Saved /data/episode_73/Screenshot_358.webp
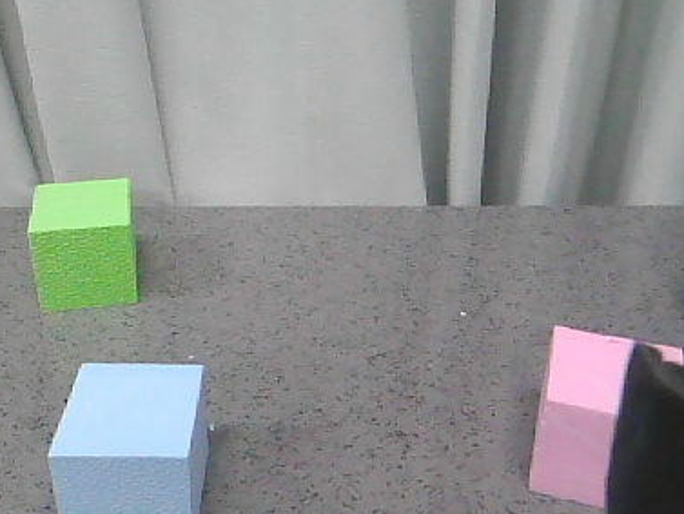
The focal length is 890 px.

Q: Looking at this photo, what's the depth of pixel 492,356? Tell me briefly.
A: It's 540mm away.
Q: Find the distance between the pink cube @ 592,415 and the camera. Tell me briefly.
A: The camera is 417mm from the pink cube @ 592,415.
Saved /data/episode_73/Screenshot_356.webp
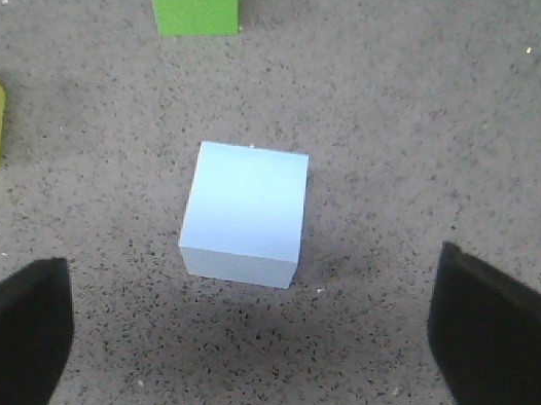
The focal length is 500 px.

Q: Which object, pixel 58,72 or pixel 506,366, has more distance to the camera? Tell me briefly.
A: Pixel 58,72, by depth.
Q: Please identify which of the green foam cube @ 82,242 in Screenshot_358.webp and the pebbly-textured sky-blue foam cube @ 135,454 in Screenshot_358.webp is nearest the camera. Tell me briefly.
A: The pebbly-textured sky-blue foam cube is in front.
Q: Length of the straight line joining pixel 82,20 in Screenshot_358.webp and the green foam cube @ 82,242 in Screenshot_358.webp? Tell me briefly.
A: Close to 161mm.
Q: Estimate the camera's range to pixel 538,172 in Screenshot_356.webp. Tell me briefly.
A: It's about 346mm away.
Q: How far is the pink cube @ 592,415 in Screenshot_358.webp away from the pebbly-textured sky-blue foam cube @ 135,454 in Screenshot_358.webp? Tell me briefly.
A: My estimate is 206mm.
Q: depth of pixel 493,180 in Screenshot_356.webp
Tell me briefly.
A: 342mm.
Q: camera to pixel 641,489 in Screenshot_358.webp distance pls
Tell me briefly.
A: Roughly 99mm.
